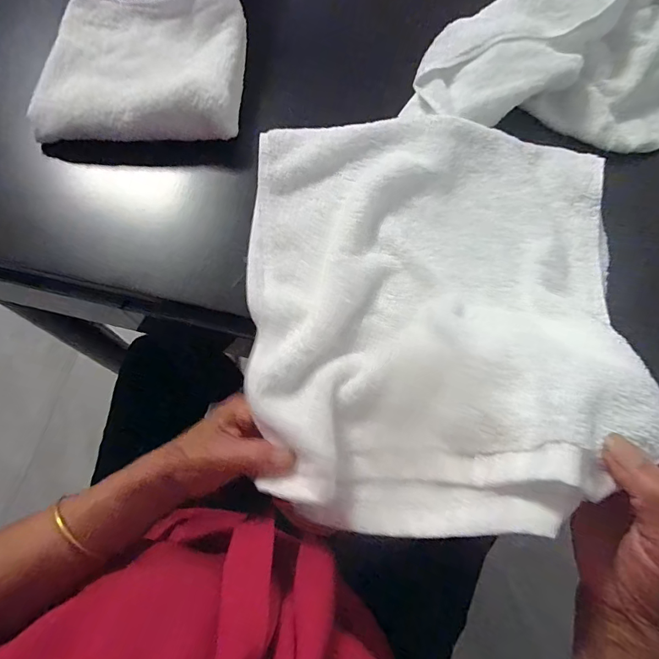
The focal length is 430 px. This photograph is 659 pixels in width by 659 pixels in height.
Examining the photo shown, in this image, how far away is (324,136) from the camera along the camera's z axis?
396 mm

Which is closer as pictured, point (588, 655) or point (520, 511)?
point (520, 511)

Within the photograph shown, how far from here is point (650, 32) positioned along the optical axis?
16.96 inches

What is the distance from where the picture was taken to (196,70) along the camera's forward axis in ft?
1.283

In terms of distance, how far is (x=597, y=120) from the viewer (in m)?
0.419

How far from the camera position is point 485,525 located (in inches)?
10.04

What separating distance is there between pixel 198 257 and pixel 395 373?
488mm

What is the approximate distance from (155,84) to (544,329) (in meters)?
0.394

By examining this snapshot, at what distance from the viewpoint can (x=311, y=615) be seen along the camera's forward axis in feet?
0.865

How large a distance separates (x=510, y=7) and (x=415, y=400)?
0.408m

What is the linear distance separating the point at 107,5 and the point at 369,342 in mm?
435

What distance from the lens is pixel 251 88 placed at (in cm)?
84.7

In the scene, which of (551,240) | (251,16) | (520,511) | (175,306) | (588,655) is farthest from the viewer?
(251,16)

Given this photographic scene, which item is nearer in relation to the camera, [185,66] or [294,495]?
[294,495]

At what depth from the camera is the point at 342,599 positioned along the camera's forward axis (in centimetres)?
46.2

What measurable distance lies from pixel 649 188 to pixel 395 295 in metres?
0.469

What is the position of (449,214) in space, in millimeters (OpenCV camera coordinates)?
(105, -102, 383)

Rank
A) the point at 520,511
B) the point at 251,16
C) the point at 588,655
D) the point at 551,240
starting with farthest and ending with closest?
the point at 251,16
the point at 551,240
the point at 588,655
the point at 520,511

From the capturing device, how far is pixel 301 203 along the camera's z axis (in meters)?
0.384

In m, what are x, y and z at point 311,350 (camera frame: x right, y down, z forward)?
(-0.014, 0.015, 0.327)

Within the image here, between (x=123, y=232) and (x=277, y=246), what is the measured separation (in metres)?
0.374

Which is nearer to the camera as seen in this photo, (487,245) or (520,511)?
(520,511)

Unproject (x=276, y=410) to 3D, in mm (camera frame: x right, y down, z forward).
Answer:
(-39, 58, 316)
